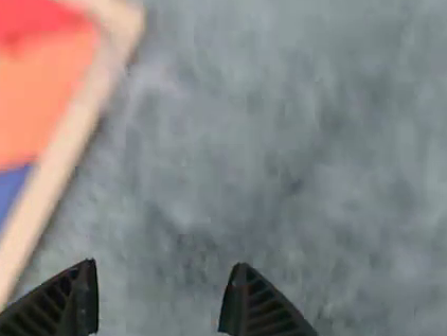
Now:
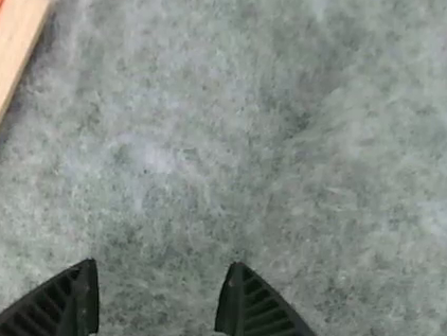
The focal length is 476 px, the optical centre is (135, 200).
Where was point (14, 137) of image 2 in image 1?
[74, 199]
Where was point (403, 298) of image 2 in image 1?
[381, 325]
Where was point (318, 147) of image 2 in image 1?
[309, 205]
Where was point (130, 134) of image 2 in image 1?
[160, 193]
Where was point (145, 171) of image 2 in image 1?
[171, 222]
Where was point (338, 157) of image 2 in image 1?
[326, 213]
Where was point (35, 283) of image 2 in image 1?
hidden
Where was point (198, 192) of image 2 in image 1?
[213, 239]
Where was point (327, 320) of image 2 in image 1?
out of view
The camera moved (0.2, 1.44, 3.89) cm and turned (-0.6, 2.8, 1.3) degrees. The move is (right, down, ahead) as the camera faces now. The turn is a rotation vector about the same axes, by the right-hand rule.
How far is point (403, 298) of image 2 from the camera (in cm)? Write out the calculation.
Match in image 1: (381, 325)
Lens distortion: small
Without the rotation = (381, 325) rotated by (0.6, -2.8, -1.3) degrees = (354, 312)
Disparity in x = 354 - 403 = -49 px
Pixels from centre = 354 - 135 = 219 px
Depth = (focal length · move right - pixels from centre · move ahead) / disparity = (476 · 0.2 - 219 · 3.89) / (-49) = (95.2 - 851.91) / (-49) = -756.71 / (-49) = 15.4 cm
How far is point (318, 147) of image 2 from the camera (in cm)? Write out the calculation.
Match in image 1: (309, 205)
Lens distortion: small
Without the rotation = (309, 205) rotated by (0.6, -2.8, -1.3) degrees = (283, 196)
Disparity in y = 196 - 147 = 49 px
Pixels from centre = 196 - 200 = -4 px
Depth = (focal length · move down - pixels from centre · move ahead) / disparity = (476 · 1.44 - (-4) · 3.89) / 49 = (685.44 - (-15.56)) / 49 = 701 / 49 = 14.3 cm
